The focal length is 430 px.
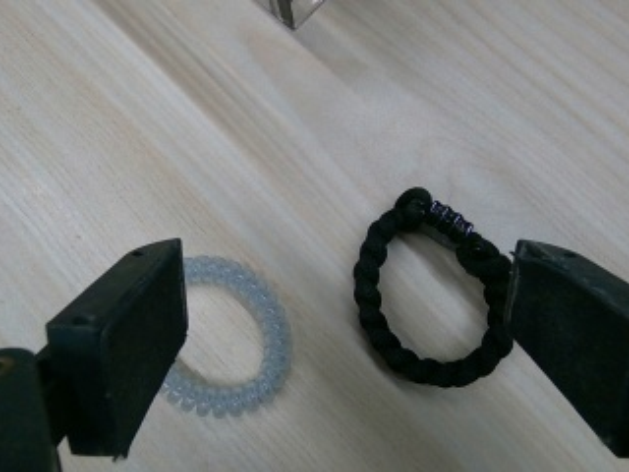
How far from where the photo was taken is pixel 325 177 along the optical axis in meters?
0.147

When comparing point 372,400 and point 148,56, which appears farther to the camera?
point 148,56

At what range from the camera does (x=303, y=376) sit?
137 mm

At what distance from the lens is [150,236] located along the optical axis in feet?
0.475

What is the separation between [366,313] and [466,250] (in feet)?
0.117

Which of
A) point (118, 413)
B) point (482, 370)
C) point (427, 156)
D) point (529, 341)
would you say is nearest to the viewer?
point (118, 413)

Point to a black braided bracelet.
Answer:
[429,295]

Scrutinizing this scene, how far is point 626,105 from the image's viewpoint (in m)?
0.148

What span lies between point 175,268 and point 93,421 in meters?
0.032

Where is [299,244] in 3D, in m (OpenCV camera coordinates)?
(-0.005, 0.003, 0.143)

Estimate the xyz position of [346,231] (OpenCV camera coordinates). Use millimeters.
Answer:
(11, -2, 144)

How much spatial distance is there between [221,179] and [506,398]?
11.7cm

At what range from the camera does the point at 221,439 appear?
13.4 cm

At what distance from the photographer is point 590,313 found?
71 millimetres

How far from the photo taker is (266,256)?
0.469ft

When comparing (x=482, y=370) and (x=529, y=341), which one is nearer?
(x=529, y=341)

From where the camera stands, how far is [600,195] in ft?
0.471

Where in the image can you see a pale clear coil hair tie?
(238, 341)

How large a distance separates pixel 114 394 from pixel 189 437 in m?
0.081
